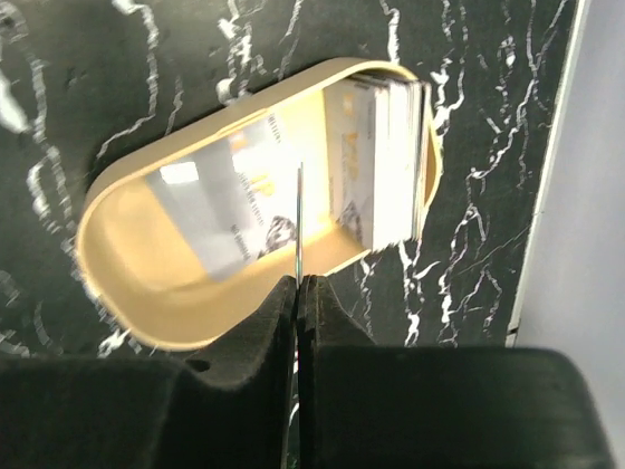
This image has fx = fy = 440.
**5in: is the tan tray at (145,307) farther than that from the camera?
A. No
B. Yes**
B.

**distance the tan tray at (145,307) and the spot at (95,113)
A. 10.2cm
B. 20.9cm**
A.

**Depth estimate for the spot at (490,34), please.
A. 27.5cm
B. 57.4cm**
A.

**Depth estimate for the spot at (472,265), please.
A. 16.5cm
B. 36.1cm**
B.

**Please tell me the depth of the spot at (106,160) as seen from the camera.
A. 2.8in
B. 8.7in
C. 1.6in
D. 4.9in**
B.

